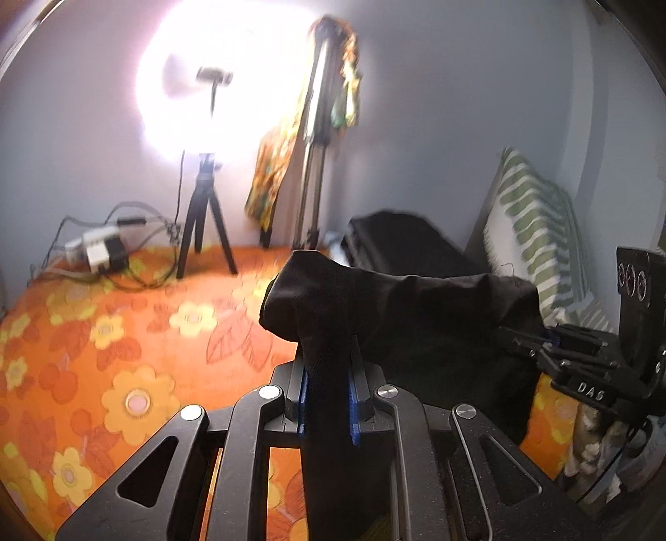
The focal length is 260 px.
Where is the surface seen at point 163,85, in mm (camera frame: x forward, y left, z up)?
(308, 314, 366)

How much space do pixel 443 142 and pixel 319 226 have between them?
1.322ft

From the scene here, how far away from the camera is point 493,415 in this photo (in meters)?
0.127

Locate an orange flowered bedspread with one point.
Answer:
(104, 341)

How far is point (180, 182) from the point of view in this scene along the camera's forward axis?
16.84 inches

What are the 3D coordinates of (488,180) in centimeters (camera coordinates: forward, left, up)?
(66.4, -51.5, 31.0)

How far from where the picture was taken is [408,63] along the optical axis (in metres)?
0.417

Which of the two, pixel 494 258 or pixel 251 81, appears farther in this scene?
pixel 494 258

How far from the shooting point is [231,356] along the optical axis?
0.972 feet

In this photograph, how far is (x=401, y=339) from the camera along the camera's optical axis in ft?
0.483

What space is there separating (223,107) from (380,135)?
13.51 inches

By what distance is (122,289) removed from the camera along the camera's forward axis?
343mm

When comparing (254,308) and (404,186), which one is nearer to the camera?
(254,308)

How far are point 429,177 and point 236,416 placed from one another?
2.259 feet

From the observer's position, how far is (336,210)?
1.911 ft

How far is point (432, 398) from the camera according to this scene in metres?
0.139

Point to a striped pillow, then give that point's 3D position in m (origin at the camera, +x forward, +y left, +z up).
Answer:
(537, 233), at (0.538, -0.591, 0.122)

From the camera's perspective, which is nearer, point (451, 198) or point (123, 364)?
point (123, 364)
